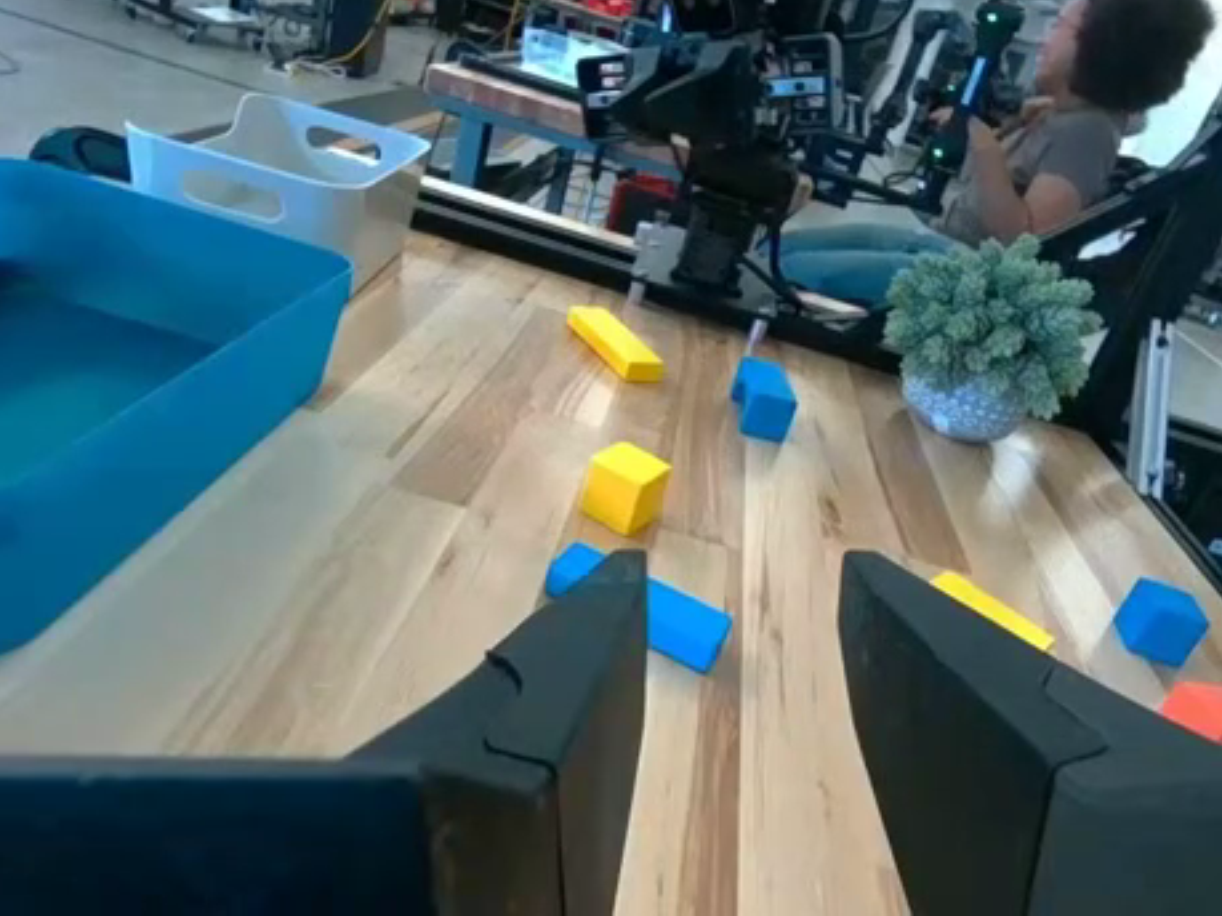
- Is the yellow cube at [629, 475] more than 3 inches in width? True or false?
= false
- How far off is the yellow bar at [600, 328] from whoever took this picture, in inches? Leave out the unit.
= 23.7
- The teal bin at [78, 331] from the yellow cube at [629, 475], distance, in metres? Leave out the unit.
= 0.286
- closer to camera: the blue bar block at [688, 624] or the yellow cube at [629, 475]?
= blue bar block
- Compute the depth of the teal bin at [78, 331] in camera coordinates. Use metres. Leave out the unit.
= 0.427
